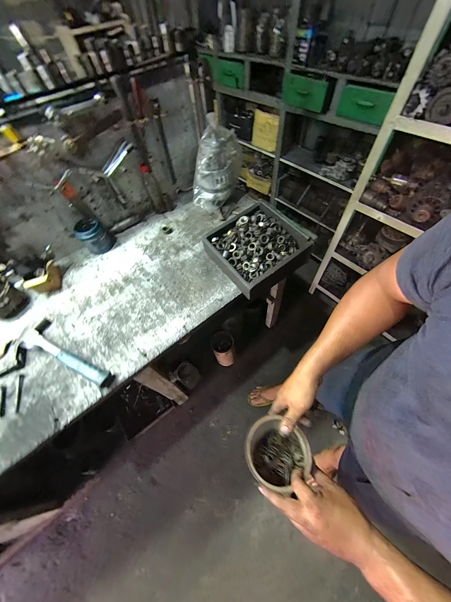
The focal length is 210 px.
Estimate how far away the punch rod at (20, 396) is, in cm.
57.0
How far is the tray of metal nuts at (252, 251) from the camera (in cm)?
68.0
